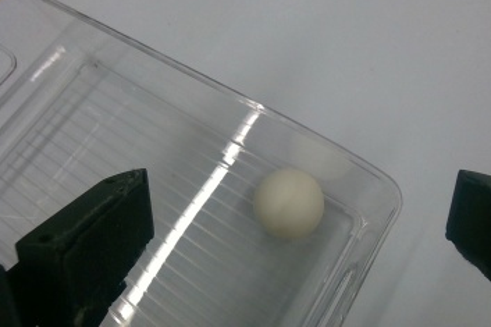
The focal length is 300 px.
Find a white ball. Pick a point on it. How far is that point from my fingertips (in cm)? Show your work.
Where the fingertips would meet: pixel (298, 180), depth ≈ 11.4 cm
White ball: pixel (288, 196), depth ≈ 17.7 cm
Forward = object depth − fingertip depth = 17.7 − 11.4 = 6.3 cm
Right of the fingertips ≈ 0.0 cm
Down from the fingertips ≈ 1.4 cm
Total distance = √(forward² + right² + down²) = √(6.3² + 0.0² + 1.4²) = 6.5 cm
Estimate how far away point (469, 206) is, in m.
0.081
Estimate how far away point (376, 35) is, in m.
0.239
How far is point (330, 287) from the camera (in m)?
0.187
